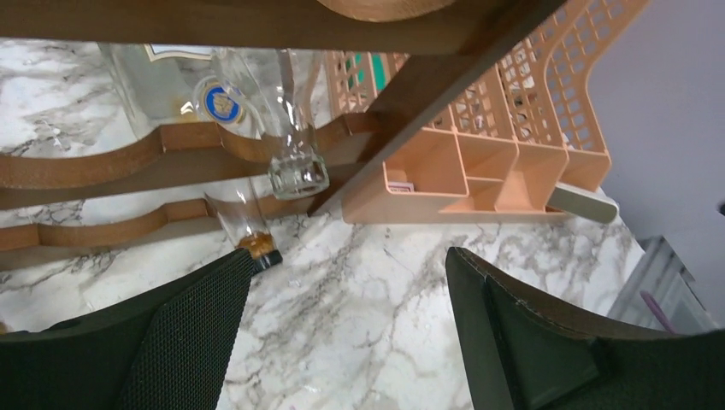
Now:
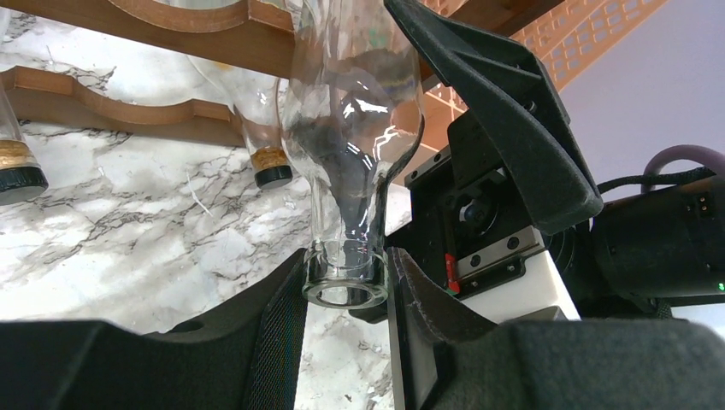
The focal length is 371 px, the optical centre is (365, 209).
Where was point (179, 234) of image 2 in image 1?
hidden
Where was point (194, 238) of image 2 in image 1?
hidden
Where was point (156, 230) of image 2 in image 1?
hidden
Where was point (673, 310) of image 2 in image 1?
out of view
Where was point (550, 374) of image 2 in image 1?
on the gripper
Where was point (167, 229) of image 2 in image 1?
hidden
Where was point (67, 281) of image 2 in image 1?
out of view
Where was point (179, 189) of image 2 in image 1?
hidden
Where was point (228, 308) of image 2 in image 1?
on the gripper
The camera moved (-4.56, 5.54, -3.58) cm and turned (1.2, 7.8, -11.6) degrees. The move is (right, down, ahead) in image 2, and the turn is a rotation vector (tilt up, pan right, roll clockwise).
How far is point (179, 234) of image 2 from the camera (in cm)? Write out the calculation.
In image 1: hidden, so can't triangulate
Estimated depth ≈ 28.1 cm
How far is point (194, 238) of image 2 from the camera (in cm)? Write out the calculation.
In image 1: hidden, so can't triangulate
Estimated depth ≈ 28.6 cm
